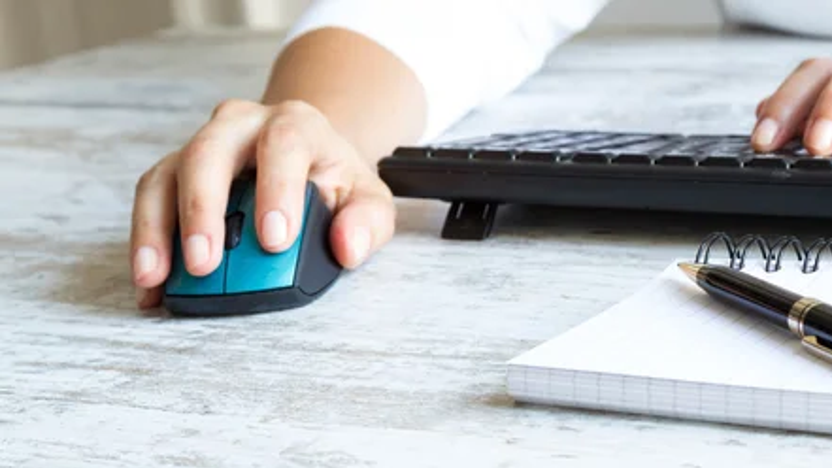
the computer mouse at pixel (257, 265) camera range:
83.7 cm
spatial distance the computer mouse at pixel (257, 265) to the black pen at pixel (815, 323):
24.3 cm
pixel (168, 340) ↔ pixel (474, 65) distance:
41.8 cm
